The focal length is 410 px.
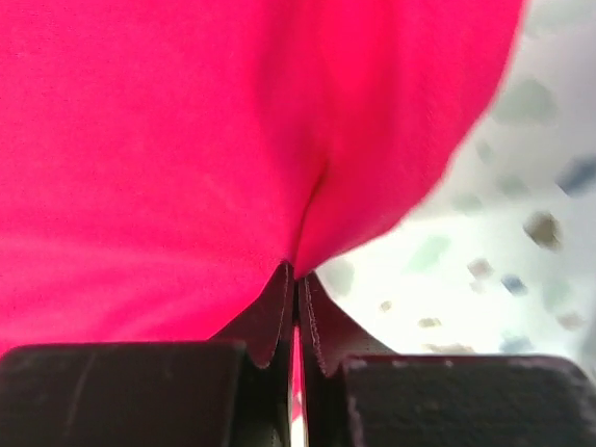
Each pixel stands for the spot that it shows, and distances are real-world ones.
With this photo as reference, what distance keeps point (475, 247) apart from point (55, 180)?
16.2cm

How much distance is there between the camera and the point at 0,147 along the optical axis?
0.139 meters

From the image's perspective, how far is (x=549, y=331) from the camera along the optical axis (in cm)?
19.8

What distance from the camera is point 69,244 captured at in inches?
6.40

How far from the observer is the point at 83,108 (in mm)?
130

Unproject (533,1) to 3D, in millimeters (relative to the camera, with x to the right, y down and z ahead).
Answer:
(64, -60, 110)

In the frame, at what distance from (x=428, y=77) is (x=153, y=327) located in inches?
6.20

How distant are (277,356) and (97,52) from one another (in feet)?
0.341

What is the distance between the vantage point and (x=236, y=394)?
1.39 inches

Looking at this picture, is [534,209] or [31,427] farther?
[534,209]

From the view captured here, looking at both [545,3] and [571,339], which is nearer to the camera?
[545,3]

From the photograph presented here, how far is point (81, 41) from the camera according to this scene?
4.63 inches

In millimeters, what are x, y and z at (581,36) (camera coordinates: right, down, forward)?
(81, -53, 115)

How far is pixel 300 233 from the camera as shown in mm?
155

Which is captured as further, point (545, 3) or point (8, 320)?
point (8, 320)

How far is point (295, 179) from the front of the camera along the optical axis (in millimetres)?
143

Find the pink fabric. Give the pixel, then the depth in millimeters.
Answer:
(169,126), 133 millimeters

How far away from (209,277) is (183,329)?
0.119ft
